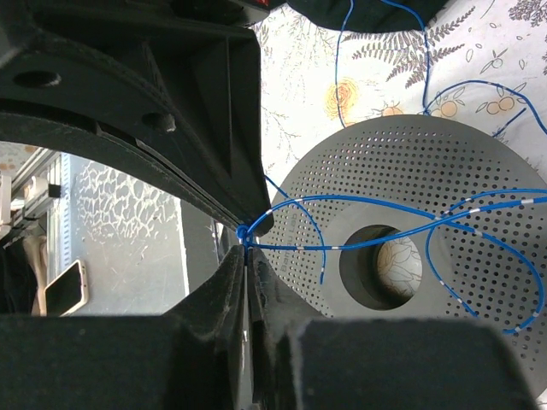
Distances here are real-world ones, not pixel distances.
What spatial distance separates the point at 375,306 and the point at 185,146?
190mm

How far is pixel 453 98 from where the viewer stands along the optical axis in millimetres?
290

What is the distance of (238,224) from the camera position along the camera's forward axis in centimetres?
14.9

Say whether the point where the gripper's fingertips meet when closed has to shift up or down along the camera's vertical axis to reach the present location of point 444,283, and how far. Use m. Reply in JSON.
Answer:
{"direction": "down", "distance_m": 0.025}

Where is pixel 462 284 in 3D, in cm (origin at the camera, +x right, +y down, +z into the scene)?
(10.5, 4.5, 21.2)

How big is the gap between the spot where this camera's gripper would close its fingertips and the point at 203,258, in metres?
0.302

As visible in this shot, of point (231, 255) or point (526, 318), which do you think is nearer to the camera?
point (231, 255)

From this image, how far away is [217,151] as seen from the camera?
0.131 meters

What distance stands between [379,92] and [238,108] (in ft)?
0.712

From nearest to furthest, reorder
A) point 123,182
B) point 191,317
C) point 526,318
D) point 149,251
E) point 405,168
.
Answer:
point 191,317, point 526,318, point 405,168, point 149,251, point 123,182

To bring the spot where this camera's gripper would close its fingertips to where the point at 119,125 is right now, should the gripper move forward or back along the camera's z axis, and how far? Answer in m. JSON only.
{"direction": "back", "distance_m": 0.052}

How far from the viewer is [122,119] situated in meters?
0.094

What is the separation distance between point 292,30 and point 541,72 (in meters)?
0.233

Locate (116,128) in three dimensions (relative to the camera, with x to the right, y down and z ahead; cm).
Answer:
(-4.5, -2.2, 10.2)

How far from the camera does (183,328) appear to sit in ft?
0.126

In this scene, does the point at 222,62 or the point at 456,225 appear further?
the point at 456,225

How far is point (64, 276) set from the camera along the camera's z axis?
656 millimetres

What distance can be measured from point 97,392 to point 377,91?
0.339 m

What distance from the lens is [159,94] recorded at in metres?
0.093

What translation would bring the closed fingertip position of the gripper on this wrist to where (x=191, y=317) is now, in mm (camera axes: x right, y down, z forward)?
(-6, 4, -72)

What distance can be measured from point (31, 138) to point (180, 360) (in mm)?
89

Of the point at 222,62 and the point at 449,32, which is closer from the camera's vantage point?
the point at 222,62

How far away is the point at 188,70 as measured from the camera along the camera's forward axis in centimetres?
12.5

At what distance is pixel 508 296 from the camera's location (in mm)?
198

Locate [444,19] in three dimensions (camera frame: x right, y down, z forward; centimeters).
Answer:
(13.4, -14.7, 30.1)

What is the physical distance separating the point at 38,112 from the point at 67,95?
0.55 inches

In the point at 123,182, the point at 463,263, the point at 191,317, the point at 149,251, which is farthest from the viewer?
the point at 123,182
